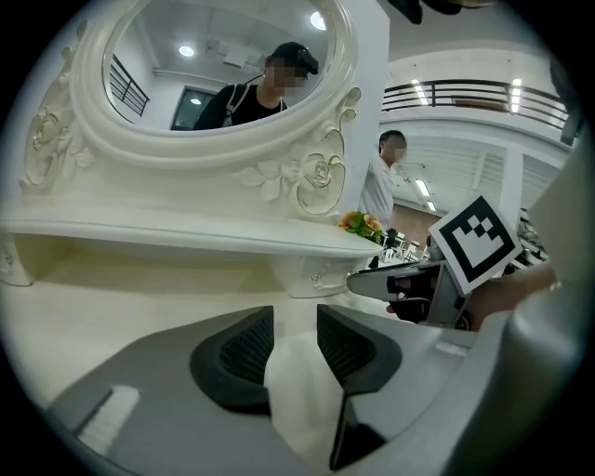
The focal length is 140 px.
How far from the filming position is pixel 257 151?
0.17m

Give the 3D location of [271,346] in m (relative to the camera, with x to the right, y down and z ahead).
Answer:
(-0.024, 0.090, 0.100)

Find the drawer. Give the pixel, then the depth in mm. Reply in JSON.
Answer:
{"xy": [311, 274], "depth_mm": 179}

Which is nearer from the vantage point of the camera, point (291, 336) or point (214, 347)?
point (214, 347)

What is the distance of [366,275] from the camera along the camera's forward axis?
16.1 centimetres

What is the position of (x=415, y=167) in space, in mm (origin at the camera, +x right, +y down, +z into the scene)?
(2581, -1599, 2395)

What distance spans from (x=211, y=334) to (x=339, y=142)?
0.32 m

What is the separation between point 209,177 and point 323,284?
0.701 ft

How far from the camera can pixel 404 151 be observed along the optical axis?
72.0 cm

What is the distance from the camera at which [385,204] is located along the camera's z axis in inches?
32.32

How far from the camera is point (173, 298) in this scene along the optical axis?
0.401 feet

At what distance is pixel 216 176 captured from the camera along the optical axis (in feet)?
0.51

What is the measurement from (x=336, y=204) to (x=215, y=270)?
0.26 meters

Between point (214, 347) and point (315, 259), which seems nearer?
point (214, 347)

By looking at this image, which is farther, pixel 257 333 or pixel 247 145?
pixel 247 145

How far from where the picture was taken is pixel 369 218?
28.5 centimetres

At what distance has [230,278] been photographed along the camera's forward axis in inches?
7.28

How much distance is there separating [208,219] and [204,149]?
8.7 centimetres
